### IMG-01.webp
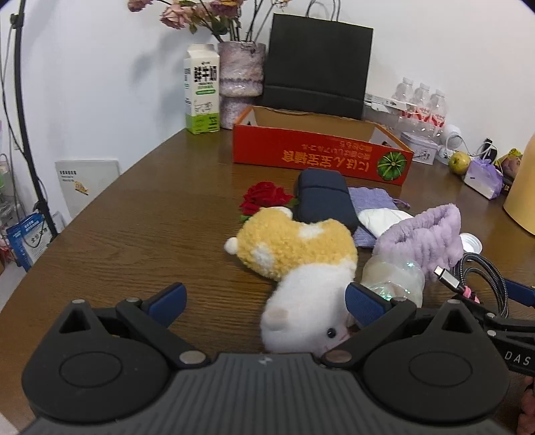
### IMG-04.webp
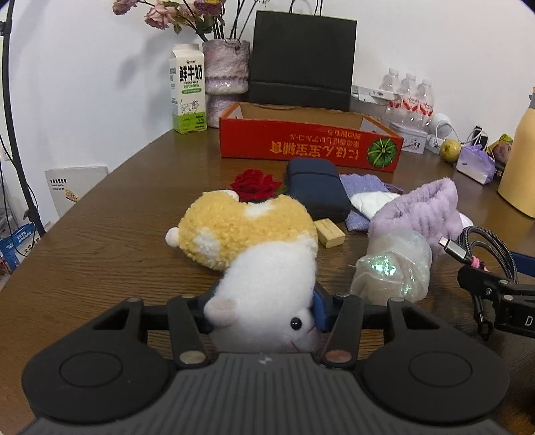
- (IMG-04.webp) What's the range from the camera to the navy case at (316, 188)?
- Roughly 0.283 m.
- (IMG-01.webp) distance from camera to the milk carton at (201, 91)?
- About 0.536 m from the camera.
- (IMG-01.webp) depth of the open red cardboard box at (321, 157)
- Estimated at 0.417 m.
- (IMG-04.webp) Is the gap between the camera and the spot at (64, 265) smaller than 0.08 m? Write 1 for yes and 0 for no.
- 0
